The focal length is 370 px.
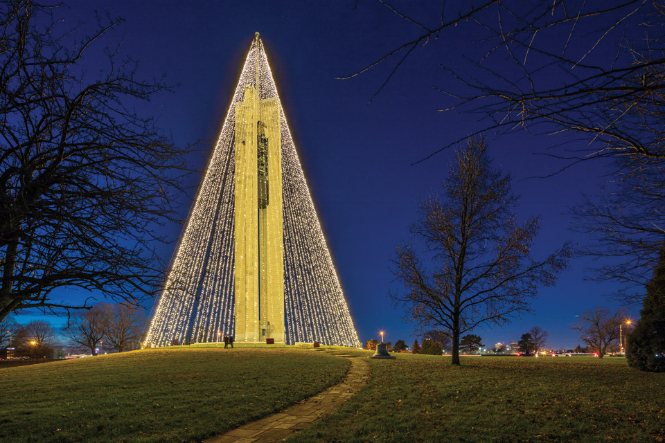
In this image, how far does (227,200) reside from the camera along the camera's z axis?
30562mm

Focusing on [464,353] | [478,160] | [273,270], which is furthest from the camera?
[464,353]

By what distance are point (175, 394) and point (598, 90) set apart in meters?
8.49

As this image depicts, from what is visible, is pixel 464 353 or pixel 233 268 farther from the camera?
pixel 464 353

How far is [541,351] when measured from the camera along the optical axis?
52031 millimetres

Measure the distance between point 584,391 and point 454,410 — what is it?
3723mm

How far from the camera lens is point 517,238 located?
526 inches

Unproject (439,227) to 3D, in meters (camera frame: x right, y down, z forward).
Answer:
(4.16, 0.23, 14.27)

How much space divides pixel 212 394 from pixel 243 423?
7.71 feet

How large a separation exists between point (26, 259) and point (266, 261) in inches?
1142

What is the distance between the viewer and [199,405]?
6.62 meters

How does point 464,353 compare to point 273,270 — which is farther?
point 464,353

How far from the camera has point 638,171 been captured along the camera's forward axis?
4164 mm

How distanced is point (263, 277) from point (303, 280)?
5369 mm

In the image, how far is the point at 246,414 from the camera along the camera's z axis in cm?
605

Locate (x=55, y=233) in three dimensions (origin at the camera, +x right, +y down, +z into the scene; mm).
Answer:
(-3034, 133, 4016)

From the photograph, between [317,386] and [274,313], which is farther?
[274,313]

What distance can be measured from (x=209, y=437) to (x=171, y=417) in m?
1.20

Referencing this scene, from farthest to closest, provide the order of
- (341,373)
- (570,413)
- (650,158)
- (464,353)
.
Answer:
1. (464,353)
2. (341,373)
3. (570,413)
4. (650,158)

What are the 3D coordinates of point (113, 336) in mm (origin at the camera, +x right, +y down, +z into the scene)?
(-22062, 11643, 37062)

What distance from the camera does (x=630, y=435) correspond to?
4793 millimetres

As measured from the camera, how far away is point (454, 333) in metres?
13.8

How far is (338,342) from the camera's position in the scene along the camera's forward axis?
28.3 m
